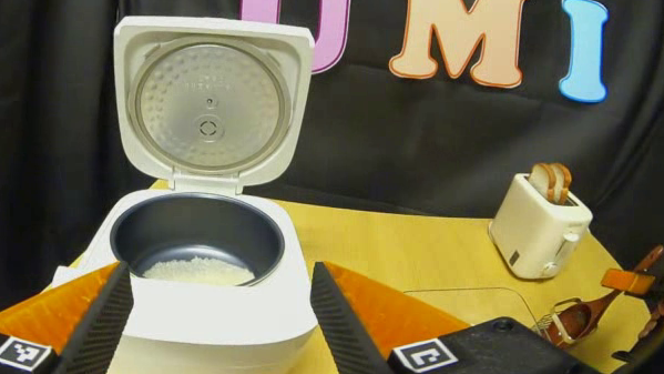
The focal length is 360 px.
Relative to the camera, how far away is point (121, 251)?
329 millimetres

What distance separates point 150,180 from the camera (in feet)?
2.647

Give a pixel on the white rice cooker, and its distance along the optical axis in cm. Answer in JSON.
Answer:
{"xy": [204, 343], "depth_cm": 21.1}

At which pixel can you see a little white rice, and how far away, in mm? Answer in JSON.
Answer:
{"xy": [198, 271], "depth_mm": 437}

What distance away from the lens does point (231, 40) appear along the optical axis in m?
0.324

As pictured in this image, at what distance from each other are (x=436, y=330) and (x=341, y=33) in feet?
2.364

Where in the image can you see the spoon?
(581, 319)

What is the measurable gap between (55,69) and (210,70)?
0.477m

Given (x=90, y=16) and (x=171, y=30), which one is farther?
(x=90, y=16)

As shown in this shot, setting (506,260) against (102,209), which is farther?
(102,209)

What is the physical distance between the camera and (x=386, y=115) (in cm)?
77.3

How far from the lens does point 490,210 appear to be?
87.2 cm

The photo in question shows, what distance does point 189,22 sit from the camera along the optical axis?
0.305m

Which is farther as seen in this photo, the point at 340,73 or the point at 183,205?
the point at 340,73

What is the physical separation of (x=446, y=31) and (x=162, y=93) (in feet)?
1.976

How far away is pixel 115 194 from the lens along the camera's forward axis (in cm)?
80.3

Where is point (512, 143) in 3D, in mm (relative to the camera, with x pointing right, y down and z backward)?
(450, -89, -788)

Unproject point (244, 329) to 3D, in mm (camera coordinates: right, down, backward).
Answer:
(-53, 118, -232)

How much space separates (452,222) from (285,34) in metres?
0.627

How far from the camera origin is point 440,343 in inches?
3.45
